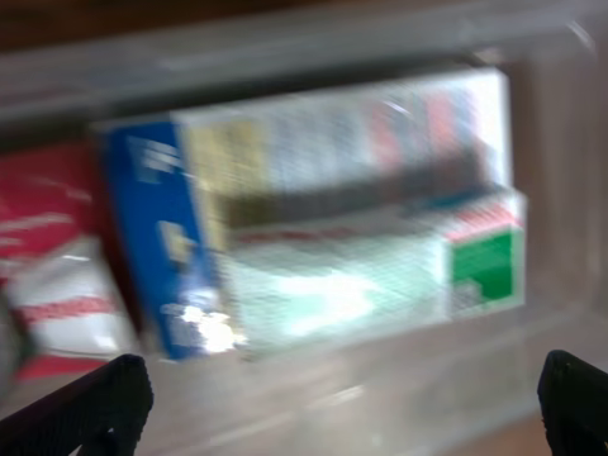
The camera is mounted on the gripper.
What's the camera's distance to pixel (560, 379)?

About 83 millimeters.

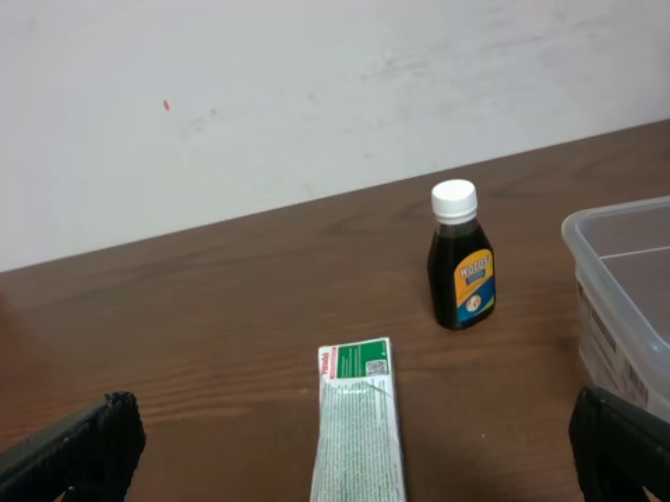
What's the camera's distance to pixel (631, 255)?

About 274 millimeters.

